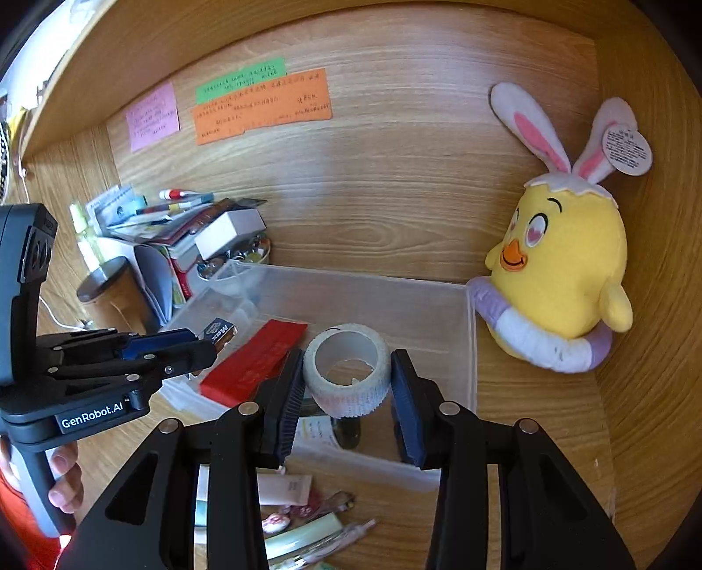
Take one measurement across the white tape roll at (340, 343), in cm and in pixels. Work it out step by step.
Real size ≈ 4.2 cm
Opposite edges: (346, 323), (346, 417)
Size in the image = 417 - 323 = 94 px
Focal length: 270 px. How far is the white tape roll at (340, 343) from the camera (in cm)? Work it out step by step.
Depth = focal length × real size / size in the image = 270 × 4.2 / 94 = 12.1 cm
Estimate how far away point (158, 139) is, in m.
0.314
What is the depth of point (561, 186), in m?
0.158
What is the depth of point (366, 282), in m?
0.247
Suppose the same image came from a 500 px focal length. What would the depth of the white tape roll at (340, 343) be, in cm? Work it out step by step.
Depth = focal length × real size / size in the image = 500 × 4.2 / 94 = 22.3 cm
